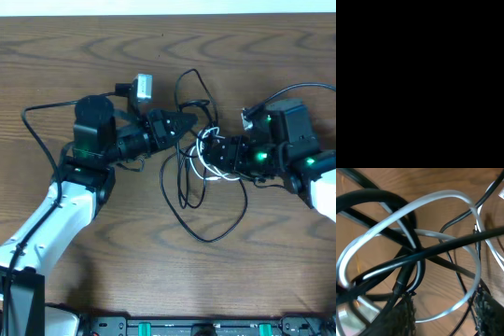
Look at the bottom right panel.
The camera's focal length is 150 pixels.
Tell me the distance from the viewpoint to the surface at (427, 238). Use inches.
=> Approximately 11 inches
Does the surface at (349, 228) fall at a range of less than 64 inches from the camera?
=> Yes
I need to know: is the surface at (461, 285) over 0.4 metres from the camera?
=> No
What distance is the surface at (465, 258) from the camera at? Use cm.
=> Approximately 22 centimetres
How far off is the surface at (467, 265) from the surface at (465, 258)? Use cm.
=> Approximately 1 centimetre
